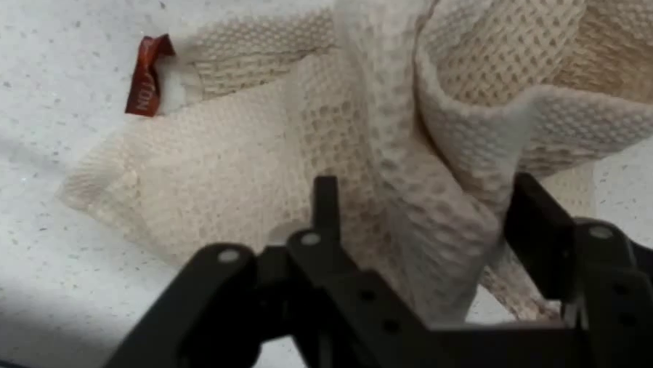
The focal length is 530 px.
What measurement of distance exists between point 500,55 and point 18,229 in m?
0.23

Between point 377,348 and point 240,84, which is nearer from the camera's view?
point 377,348

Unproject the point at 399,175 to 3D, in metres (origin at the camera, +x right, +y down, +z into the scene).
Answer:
(0.020, -0.002, 0.145)

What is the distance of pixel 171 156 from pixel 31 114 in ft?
0.19

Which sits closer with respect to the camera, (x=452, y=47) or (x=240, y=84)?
(x=452, y=47)

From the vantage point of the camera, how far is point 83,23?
182 mm

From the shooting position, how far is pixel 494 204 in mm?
155

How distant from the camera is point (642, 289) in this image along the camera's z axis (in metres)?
0.09

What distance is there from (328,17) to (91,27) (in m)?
0.08

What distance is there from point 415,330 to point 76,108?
0.17 m

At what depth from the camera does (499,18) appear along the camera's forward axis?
0.15m

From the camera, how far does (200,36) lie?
0.599 ft

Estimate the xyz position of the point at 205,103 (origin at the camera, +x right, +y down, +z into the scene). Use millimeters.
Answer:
(-47, -31, 202)

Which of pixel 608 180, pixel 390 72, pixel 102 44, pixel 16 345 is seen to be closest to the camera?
pixel 390 72

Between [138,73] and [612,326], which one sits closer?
[612,326]

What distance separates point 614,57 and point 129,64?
167 millimetres

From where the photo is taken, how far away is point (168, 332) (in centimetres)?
9.4

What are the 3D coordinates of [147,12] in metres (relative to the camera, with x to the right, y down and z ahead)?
(-0.062, -0.059, 0.180)

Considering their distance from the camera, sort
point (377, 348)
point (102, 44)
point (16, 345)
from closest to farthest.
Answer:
point (377, 348) → point (102, 44) → point (16, 345)

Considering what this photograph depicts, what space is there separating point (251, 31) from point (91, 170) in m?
0.09

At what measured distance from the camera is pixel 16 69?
193 millimetres

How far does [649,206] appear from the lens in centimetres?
26.8

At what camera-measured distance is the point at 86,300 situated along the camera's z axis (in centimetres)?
29.3
